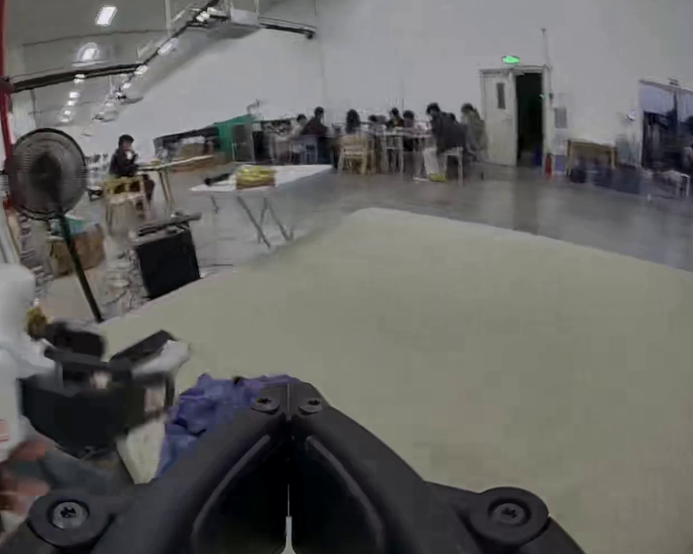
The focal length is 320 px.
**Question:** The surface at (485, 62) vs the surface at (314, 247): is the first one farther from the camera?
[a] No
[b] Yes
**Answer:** [b] Yes

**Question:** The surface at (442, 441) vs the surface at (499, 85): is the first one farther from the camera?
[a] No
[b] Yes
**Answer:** [a] No

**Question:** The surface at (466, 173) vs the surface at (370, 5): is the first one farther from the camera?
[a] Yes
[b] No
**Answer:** [b] No

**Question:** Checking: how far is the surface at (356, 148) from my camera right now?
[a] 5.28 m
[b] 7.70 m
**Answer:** [a] 5.28 m

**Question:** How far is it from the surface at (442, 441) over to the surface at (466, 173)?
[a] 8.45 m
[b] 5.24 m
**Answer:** [b] 5.24 m

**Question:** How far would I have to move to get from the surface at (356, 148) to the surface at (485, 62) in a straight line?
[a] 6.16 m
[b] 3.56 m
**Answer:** [b] 3.56 m

